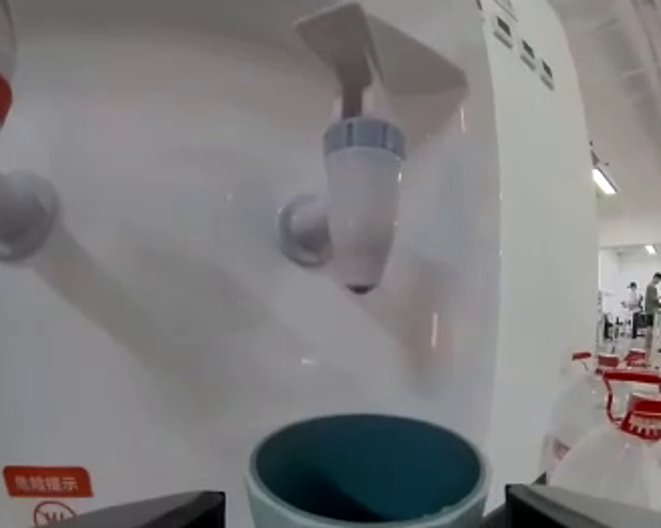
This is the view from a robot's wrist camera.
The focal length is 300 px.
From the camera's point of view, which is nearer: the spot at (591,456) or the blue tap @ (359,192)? The closer one is the blue tap @ (359,192).
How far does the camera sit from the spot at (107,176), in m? Looks like 0.105m.
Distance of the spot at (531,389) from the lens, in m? I'd say 0.661m.
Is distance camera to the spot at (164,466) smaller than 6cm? nope
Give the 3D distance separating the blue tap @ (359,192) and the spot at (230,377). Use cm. My estimate is 8.8cm.
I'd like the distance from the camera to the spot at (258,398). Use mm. Around 121mm.
